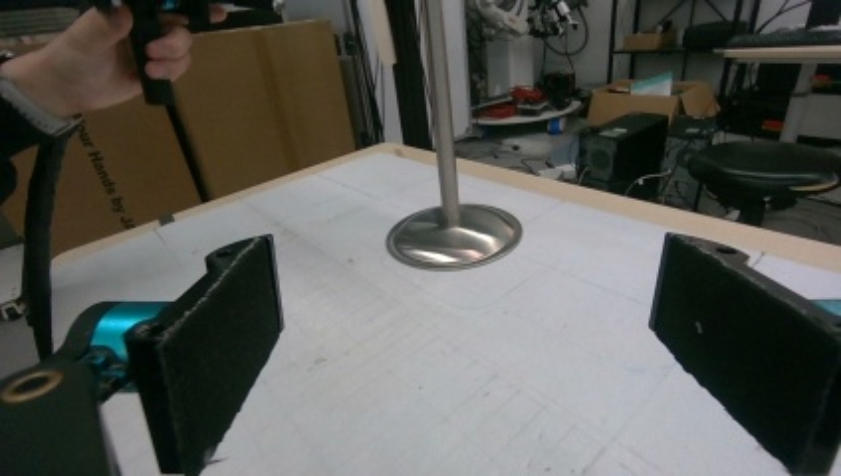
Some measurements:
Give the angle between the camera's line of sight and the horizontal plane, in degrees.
27
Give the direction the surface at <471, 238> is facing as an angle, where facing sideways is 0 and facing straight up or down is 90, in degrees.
85
